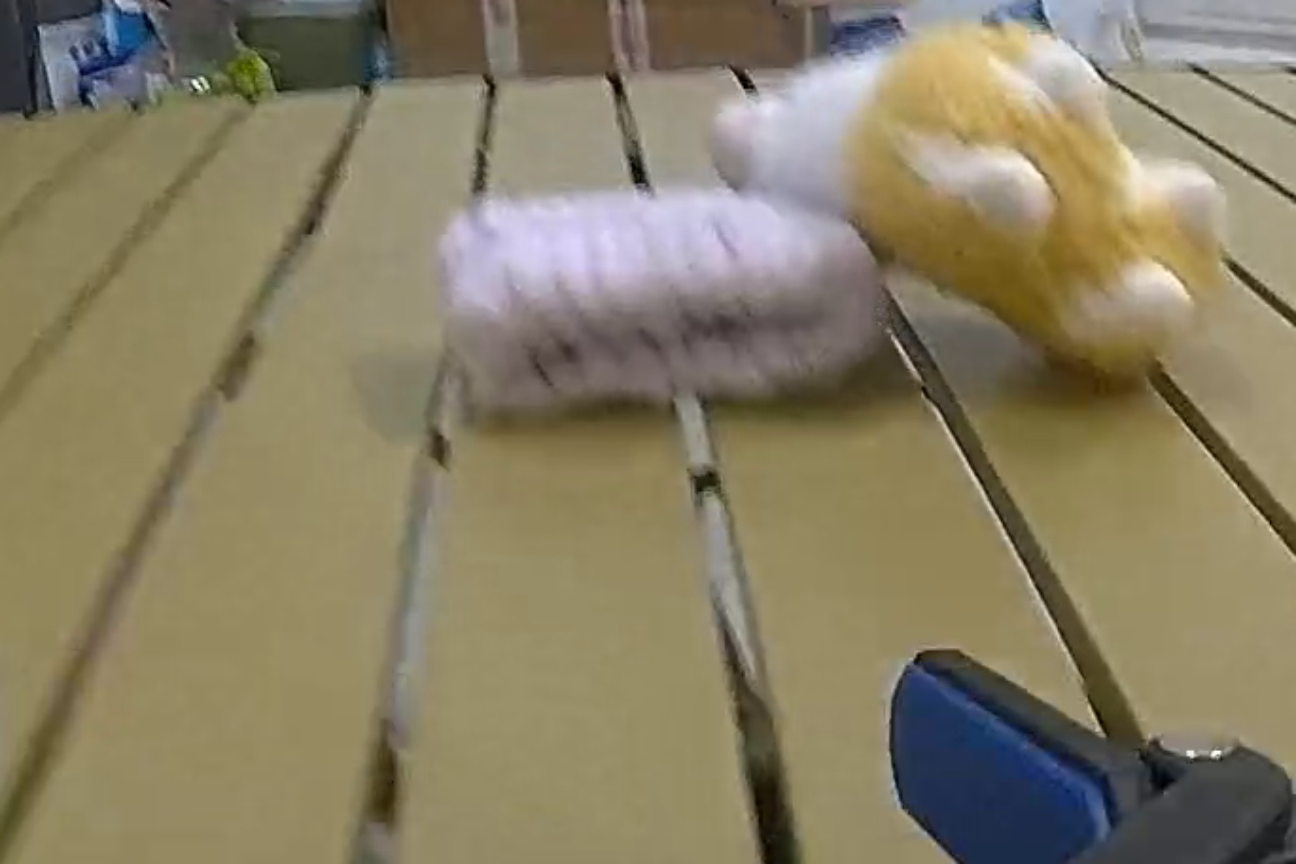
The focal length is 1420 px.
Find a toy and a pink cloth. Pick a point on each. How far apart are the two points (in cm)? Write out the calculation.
Toy: at (973, 152), depth ≈ 28.3 cm
Pink cloth: at (625, 295), depth ≈ 30.9 cm
Difference in the image plane ≈ 7.8 cm
Depth difference = 30.9 − 28.3 = 2.6 cm
Total distance = √(difference in the image plane² + depth difference²) = √(7.8² + 2.6²) = 8.2 cm
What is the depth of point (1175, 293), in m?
0.293
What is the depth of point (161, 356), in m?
0.386
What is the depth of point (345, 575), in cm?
27.4
